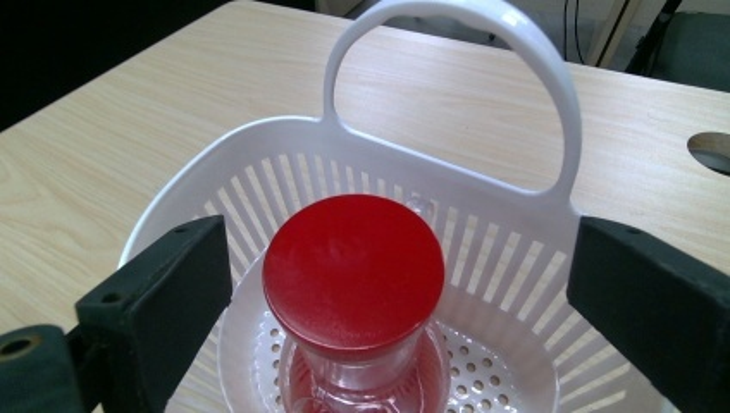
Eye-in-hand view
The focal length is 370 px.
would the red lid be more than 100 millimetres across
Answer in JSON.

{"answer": false}

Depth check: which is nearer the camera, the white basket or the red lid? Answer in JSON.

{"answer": "red lid"}

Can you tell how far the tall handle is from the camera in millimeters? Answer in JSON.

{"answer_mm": 91}

